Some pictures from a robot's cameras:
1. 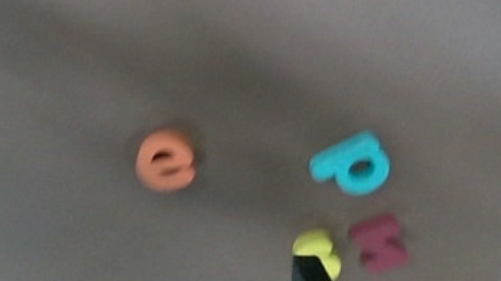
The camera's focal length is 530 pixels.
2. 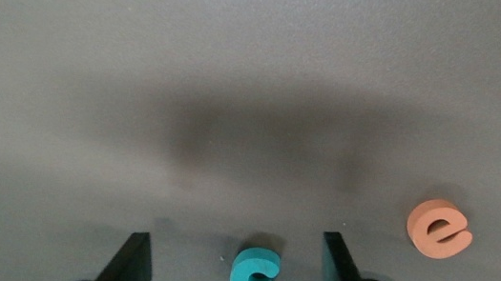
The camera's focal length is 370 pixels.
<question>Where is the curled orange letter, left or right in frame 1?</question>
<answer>left</answer>
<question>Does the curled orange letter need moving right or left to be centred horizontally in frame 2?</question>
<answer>left</answer>
